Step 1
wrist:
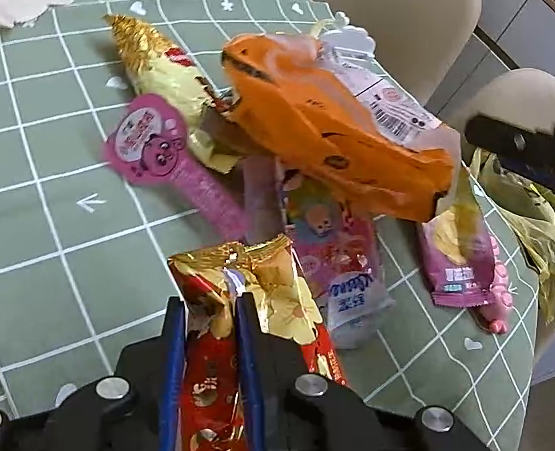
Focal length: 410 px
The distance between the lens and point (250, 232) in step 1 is 8.8 in.
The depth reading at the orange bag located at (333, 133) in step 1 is 7.8 in.
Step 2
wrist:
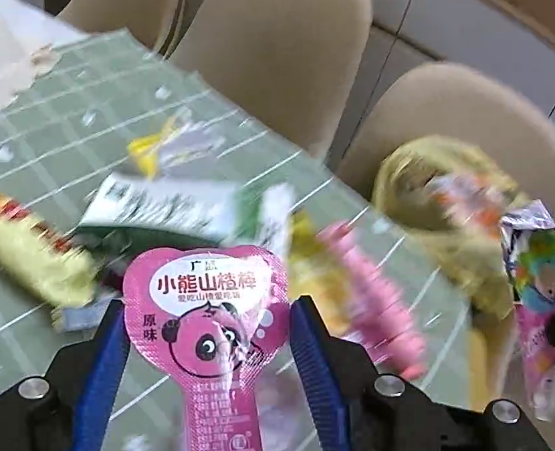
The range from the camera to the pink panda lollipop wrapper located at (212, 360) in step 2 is 4.2 in.
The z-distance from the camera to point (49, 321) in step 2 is 9.7 in.
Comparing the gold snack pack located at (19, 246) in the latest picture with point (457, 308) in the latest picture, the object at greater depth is point (457, 308) in the latest picture.
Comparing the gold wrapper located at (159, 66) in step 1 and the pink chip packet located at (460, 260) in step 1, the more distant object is the pink chip packet.
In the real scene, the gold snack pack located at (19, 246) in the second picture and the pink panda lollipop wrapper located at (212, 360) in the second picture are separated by 8.4 in, point to point.
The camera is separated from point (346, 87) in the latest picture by 33.3 in.
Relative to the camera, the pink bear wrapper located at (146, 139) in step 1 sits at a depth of 8.5 in.
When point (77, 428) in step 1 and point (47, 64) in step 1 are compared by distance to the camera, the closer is point (77, 428) in step 1.
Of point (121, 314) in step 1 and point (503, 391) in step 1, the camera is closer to point (121, 314) in step 1.
